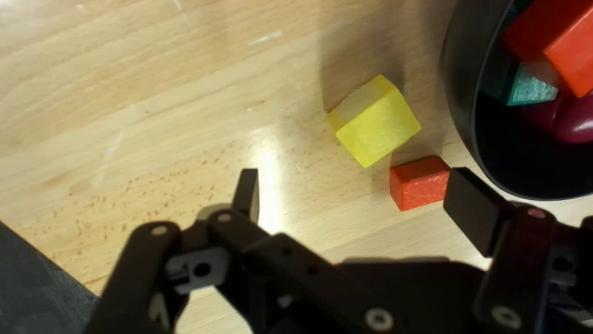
nearer to lens (the red-orange block at <419, 179> / the yellow block at <373, 122>): yellow block
the yellow block at <373, 122> width (meters): 0.038
